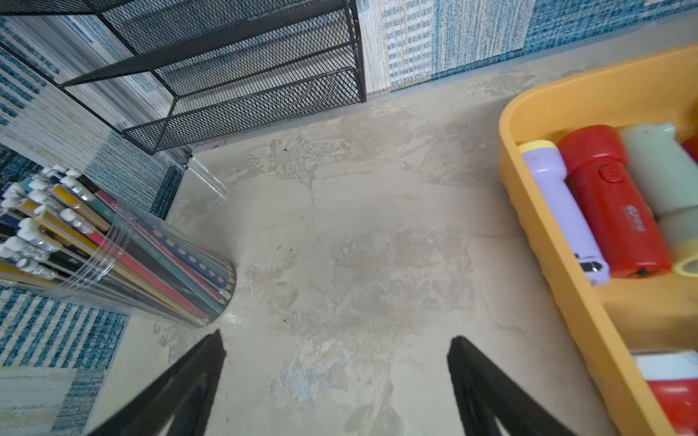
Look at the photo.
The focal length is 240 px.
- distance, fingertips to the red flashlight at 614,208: 24.1 cm
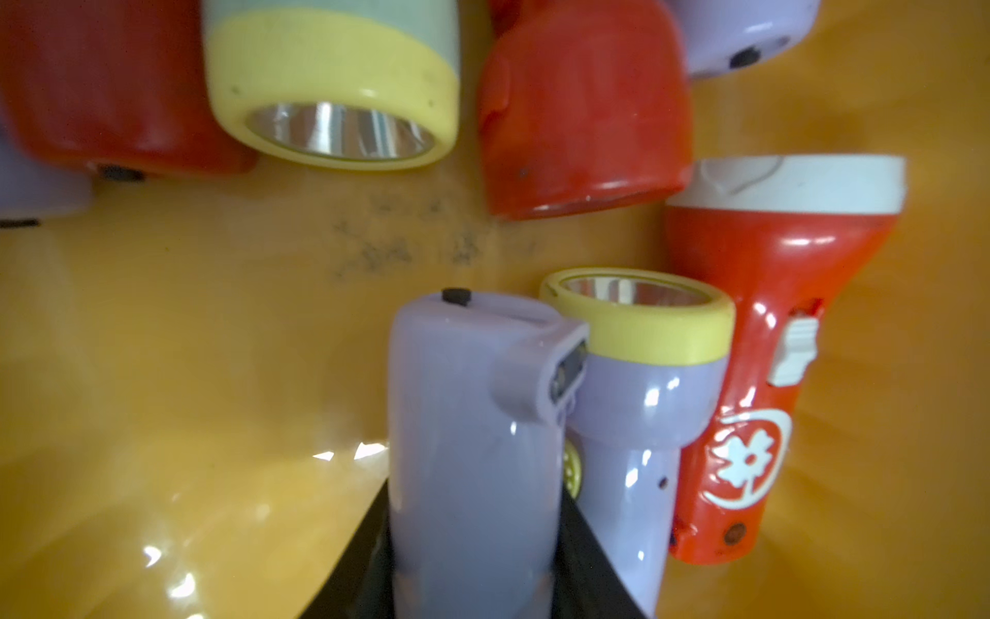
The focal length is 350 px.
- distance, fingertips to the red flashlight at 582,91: 9.4 cm
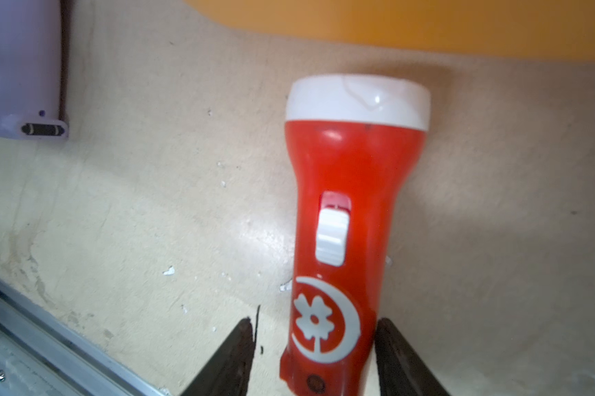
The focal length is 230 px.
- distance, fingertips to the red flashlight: 7.8 cm
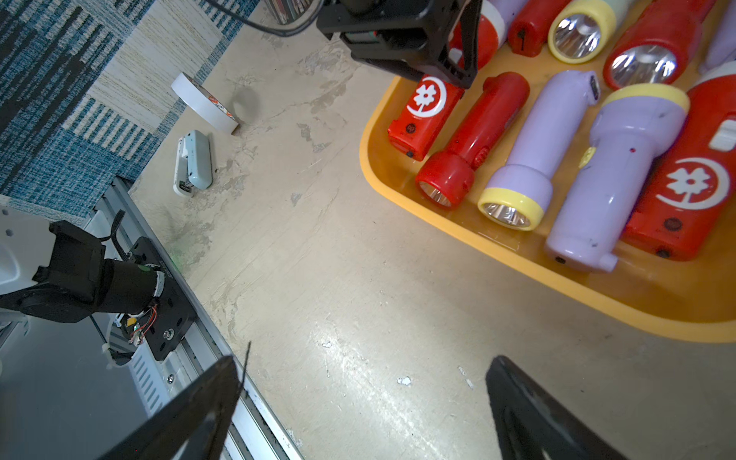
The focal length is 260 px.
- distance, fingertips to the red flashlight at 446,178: 17.2 cm
